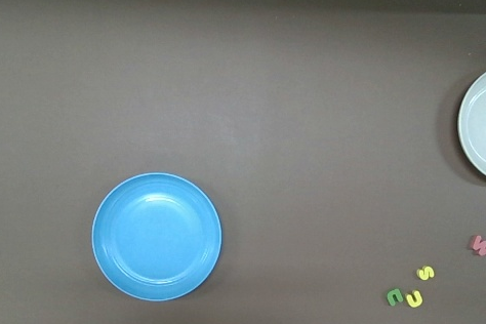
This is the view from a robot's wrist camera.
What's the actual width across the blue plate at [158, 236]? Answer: Close to 7.9 in.
